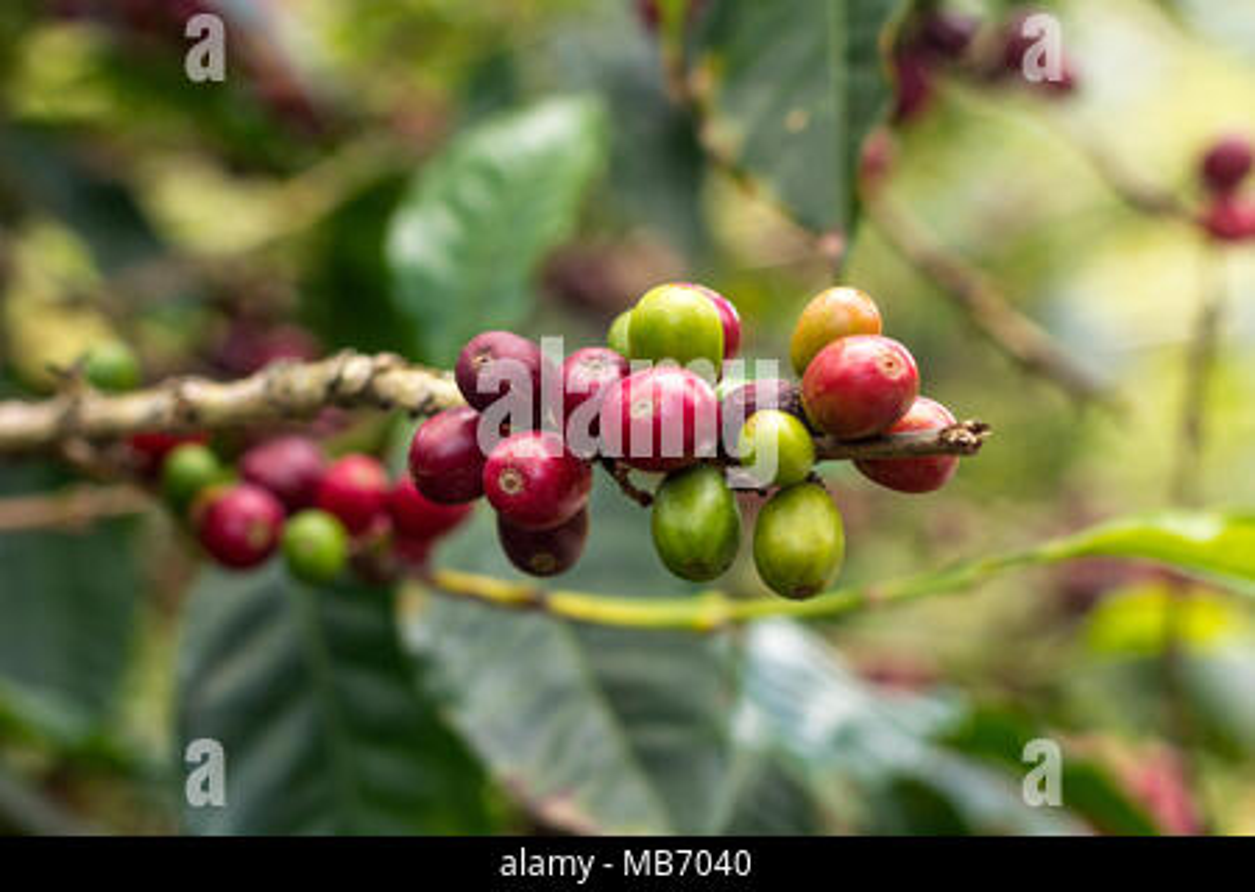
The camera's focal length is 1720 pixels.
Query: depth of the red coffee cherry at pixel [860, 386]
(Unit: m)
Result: 0.204
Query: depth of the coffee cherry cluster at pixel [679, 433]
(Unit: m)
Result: 0.206
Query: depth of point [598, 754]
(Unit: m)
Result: 0.324
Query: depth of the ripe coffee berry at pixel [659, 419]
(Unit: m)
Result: 0.205
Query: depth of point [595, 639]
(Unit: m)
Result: 0.348
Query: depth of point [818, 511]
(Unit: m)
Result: 0.214
